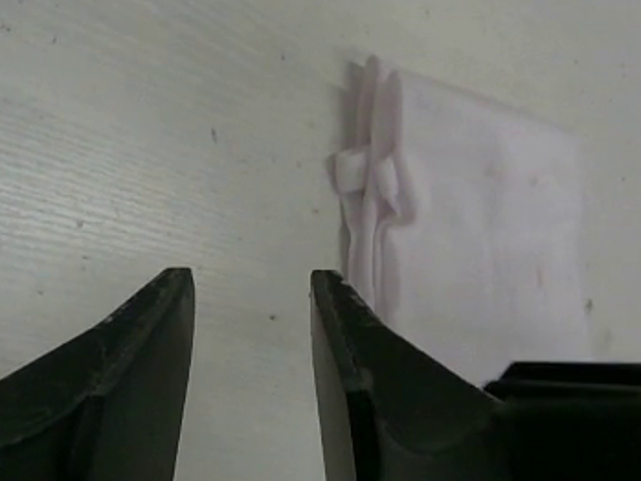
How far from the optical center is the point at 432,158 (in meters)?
0.32

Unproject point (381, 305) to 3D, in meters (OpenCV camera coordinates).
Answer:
(0.026, 0.028, 0.312)

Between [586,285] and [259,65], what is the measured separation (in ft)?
0.95

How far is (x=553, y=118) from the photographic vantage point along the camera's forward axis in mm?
451

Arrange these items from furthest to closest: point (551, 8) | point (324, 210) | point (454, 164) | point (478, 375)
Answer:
point (551, 8), point (478, 375), point (454, 164), point (324, 210)

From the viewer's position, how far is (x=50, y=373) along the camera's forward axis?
0.09m

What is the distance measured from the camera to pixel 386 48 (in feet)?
1.11

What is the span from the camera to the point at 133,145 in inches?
9.32

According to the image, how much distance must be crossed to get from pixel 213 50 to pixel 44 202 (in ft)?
0.29

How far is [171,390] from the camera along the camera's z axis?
13.1 cm

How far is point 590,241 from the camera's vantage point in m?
0.47

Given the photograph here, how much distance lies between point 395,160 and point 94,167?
0.431ft

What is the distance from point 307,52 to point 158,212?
0.336 feet

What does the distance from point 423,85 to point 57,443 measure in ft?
0.88

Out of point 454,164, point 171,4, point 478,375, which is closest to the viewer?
point 171,4

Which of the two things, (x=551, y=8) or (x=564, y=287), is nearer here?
(x=564, y=287)

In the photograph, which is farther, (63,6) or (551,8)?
(551,8)

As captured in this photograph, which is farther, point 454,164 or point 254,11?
point 454,164

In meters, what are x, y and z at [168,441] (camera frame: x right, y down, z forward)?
(-0.027, 0.035, 0.127)

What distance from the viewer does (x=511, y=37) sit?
1.385 ft

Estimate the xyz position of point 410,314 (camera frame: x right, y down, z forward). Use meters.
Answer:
(0.039, 0.032, 0.321)

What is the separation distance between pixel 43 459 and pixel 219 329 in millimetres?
199

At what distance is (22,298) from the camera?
0.21 m
